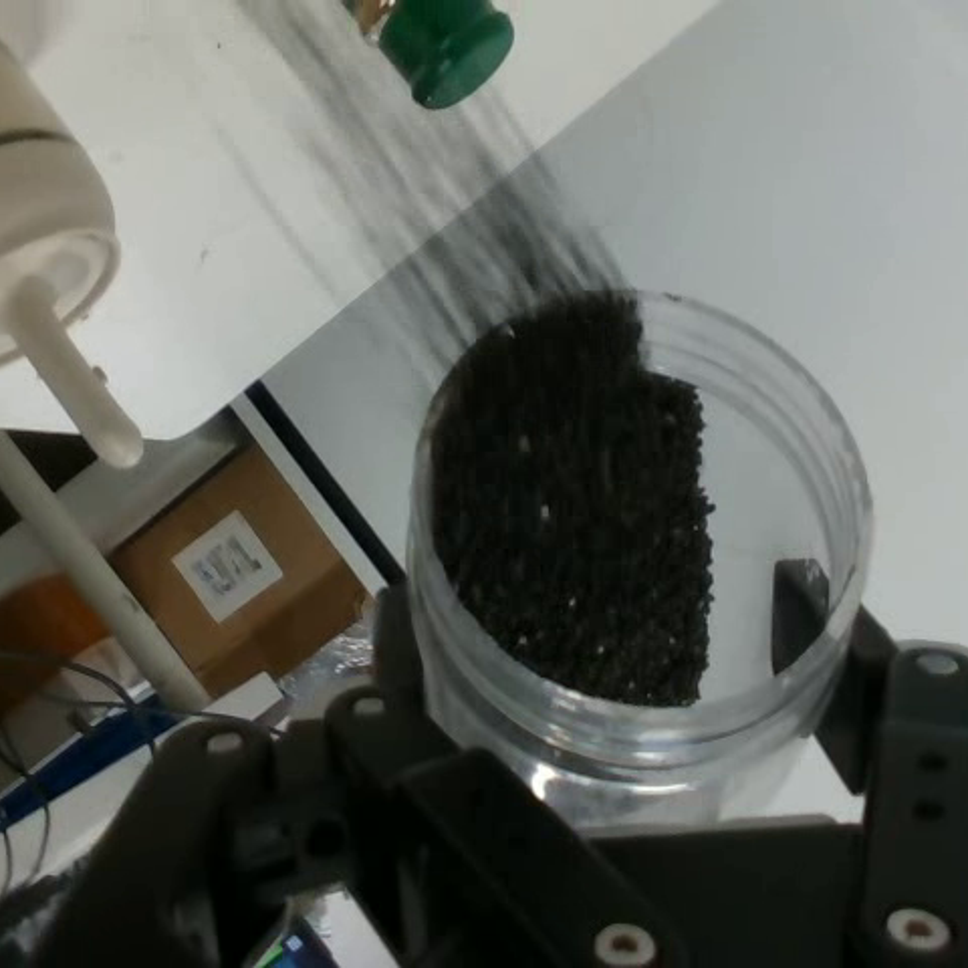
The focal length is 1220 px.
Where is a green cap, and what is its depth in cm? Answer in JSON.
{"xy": [444, 45], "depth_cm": 34.8}
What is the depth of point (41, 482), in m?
1.27
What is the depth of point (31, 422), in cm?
68.3
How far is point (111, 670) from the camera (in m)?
1.33
